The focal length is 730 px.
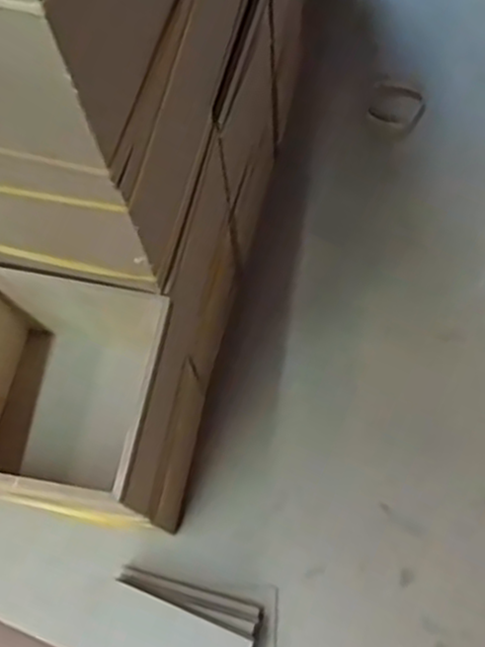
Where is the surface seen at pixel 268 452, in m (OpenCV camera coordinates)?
(0.021, 0.104, 0.579)

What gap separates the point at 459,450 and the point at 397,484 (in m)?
0.057

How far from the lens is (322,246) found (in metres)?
0.627

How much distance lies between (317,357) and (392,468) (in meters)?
0.109

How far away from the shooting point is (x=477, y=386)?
584 mm

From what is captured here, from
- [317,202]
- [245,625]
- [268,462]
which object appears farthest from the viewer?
[317,202]

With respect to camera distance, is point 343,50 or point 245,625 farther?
point 343,50

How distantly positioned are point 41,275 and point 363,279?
1.001 feet

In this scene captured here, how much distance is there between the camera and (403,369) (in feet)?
1.954

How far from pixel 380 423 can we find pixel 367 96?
0.307 m

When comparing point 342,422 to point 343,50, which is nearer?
point 342,422

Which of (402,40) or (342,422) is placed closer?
(342,422)

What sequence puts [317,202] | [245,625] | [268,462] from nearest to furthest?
1. [245,625]
2. [268,462]
3. [317,202]

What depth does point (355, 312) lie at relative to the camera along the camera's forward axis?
2.007 ft

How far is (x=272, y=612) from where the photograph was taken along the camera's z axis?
53.0cm

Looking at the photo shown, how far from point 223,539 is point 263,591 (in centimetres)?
4.8

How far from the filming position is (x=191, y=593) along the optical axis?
0.534m

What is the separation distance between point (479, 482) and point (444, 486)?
28 millimetres

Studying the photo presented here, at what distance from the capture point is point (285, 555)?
54.8 centimetres

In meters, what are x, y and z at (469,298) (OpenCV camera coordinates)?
(0.192, -0.021, 0.606)

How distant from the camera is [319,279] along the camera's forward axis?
0.619 meters

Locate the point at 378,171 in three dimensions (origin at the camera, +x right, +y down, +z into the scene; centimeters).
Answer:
(12.4, -13.7, 65.6)

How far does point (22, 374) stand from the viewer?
1.595ft
